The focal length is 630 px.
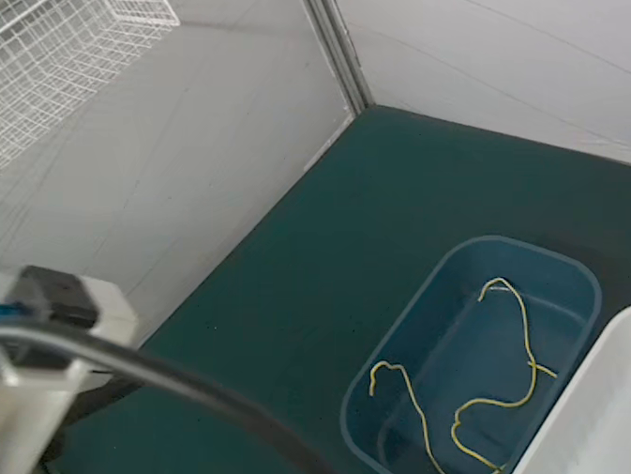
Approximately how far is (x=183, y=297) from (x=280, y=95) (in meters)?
0.31

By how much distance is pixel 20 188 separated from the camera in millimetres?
733

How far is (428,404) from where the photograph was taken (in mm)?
606

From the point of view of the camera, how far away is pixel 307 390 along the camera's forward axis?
68.4cm

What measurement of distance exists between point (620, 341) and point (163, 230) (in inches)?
22.93

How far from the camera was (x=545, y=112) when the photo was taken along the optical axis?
2.502 feet

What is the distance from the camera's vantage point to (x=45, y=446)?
0.997 feet

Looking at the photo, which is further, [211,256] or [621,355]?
[211,256]

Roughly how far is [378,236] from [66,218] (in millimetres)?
377

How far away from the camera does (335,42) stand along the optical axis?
0.95m

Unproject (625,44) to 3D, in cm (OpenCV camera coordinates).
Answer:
(31.9, -18.5, 61.6)

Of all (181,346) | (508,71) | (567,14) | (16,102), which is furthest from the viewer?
(181,346)

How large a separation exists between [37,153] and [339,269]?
37.0cm

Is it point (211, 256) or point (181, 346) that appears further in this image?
point (211, 256)

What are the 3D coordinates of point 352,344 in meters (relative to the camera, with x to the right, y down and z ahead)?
(0.045, 0.110, 0.699)

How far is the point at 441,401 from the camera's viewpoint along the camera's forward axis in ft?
1.98

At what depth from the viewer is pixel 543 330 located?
0.60 metres
